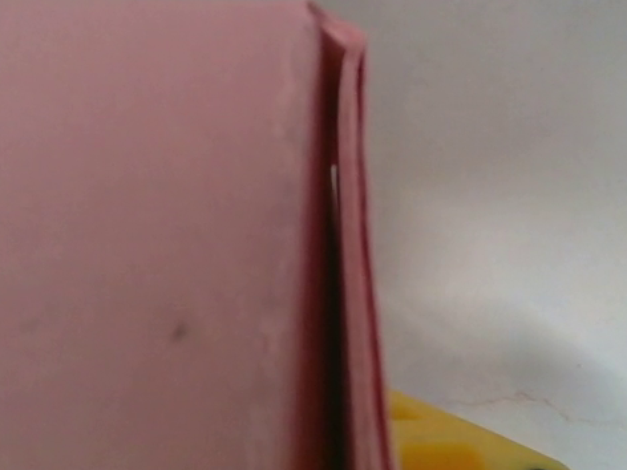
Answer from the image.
Q: Work out whether the surface at (618,233) or the surface at (587,462) is the more distant one. Reply in plain English.
A: My answer is the surface at (587,462).
Q: Report the depth difference of the surface at (441,324) with respect to the surface at (400,97). Reply in plain English.
A: Depth difference is 0.029 m.
Q: Estimate the true distance between the surface at (587,462) and the surface at (413,367). Reply in plain English.
A: I'd say 0.077 m.
Q: How far from the camera would you say the surface at (453,43) is? Reply in plain English.
A: Around 0.109 m.
Q: Quick one: depth of the surface at (493,290)? Reply in plain English.
A: The surface at (493,290) sits about 0.139 m away.
Q: Guess how far the surface at (413,367) is from the lens. Reply in plain English.
A: Its depth is about 0.150 m.
Q: Give an estimate of the distance between the surface at (400,97) and the surface at (453,43). Reply in plain English.
A: Straight line: 0.016 m.
Q: How far off is the surface at (493,290) from the surface at (441,324)? Reply in plain English.
A: Looks like 0.017 m.
